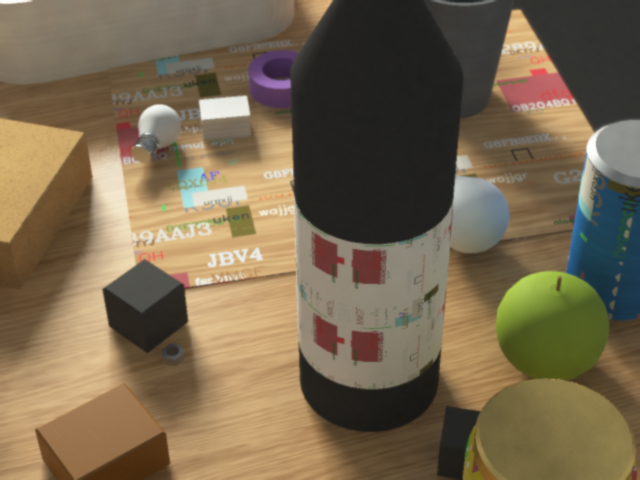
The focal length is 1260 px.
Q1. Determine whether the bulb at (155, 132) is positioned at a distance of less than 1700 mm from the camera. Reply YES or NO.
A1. YES.

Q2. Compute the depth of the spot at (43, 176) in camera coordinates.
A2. The spot at (43, 176) sits about 878 mm away.

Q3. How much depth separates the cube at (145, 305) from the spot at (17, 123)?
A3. 132 mm behind.

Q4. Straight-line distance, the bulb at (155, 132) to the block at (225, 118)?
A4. ~56 mm

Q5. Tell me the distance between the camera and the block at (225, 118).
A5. I'd estimate 963 mm.

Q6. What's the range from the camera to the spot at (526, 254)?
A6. Depth: 878 mm.

